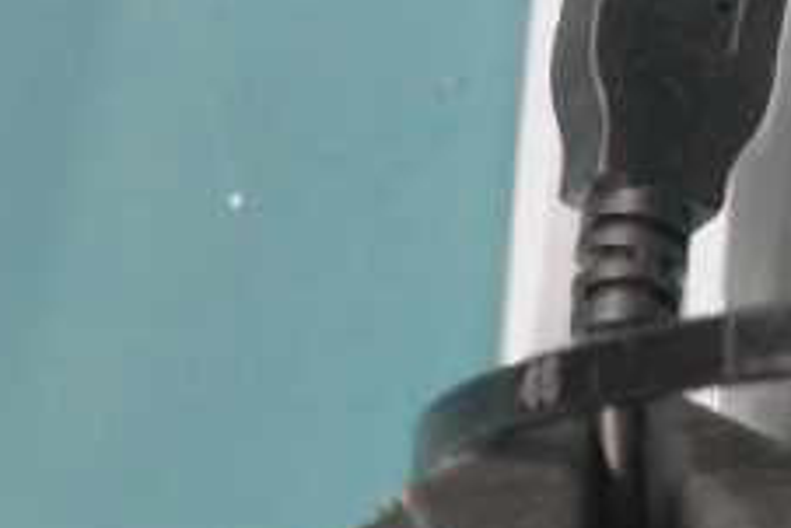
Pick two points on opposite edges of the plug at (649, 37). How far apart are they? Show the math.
Physical span ≈ 1.6 cm
Edge pixels: (561, 23), (775, 59)
Apparent span = √((775 - 561)² + (59 - 23)²) = 217 px
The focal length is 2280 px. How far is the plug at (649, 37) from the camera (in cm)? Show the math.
Depth = focal length · physical span / apparent span = 2280 · 1.6 / 217 = 16.8 cm
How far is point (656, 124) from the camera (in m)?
0.161
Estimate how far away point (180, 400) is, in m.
0.225
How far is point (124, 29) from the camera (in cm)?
23.4
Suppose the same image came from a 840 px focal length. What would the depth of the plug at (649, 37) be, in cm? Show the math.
Depth = focal length · physical span / apparent span = 840 · 1.6 / 217 = 6.2 cm
